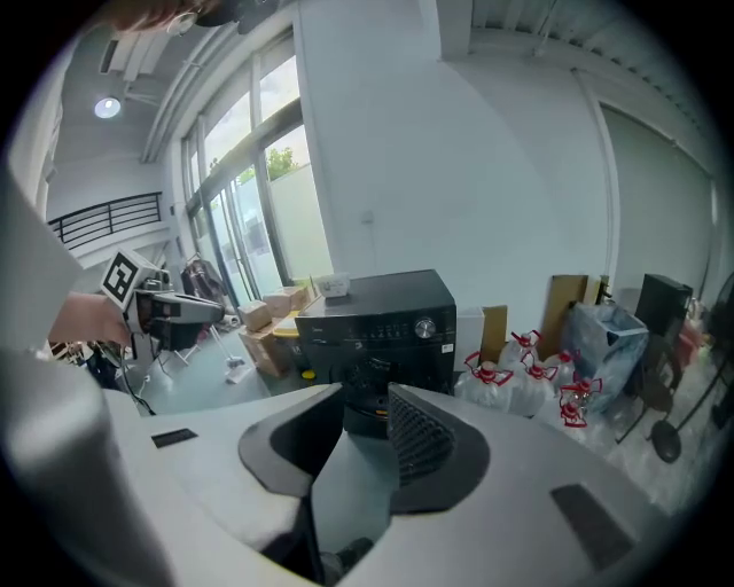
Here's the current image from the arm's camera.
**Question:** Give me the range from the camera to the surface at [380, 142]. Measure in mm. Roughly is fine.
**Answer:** Looks like 962 millimetres.

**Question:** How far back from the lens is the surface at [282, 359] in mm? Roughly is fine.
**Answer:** Around 1456 millimetres.

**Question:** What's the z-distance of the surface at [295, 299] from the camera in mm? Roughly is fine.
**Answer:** 1644 millimetres.

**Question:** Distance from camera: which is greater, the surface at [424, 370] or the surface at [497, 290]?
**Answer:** It's the surface at [497, 290].

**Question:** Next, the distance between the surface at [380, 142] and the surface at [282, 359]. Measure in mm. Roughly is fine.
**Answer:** roughly 1942 millimetres

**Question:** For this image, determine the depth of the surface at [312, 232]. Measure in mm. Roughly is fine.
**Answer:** I'd estimate 1691 millimetres.

